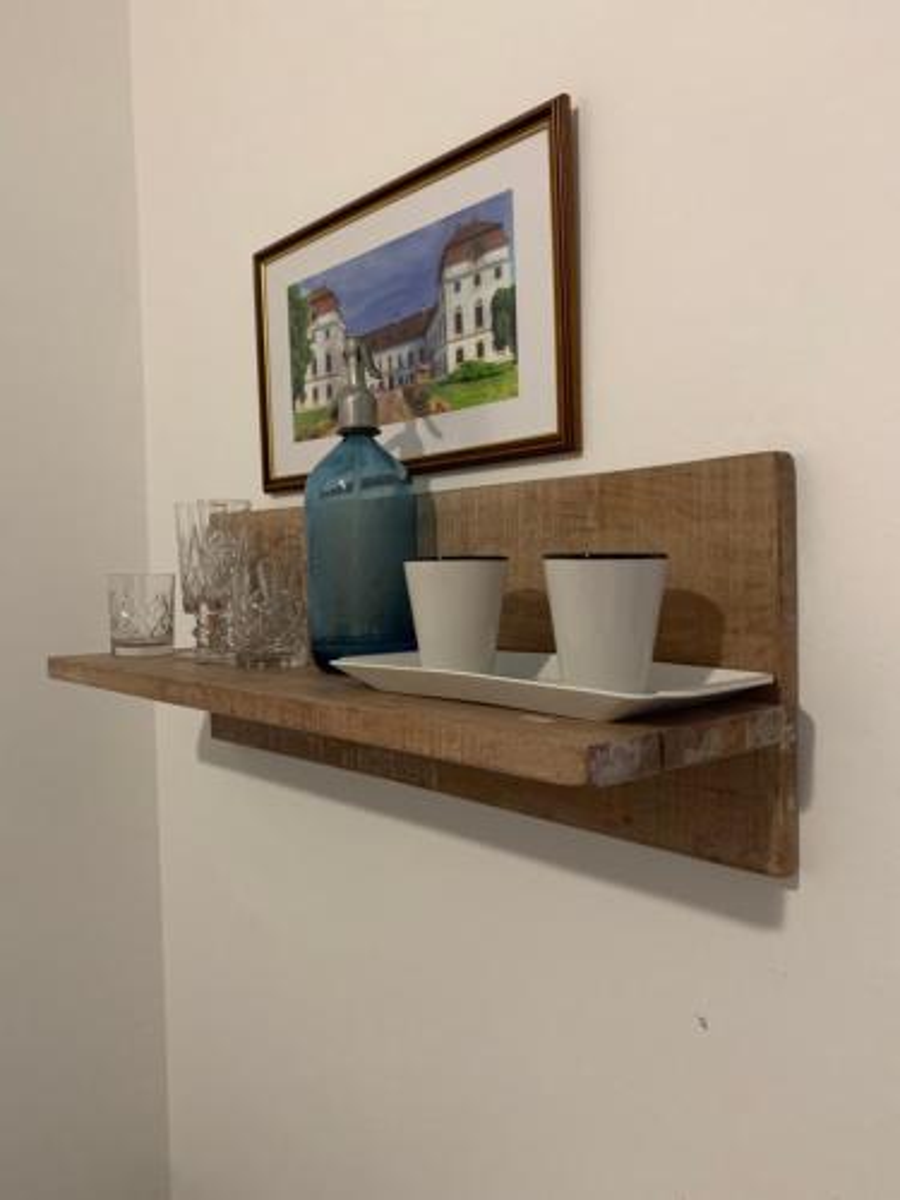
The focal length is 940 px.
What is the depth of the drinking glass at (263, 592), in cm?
82.1
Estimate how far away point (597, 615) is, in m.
0.509
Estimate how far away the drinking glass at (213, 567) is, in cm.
87.4
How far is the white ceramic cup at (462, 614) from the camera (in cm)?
59.0
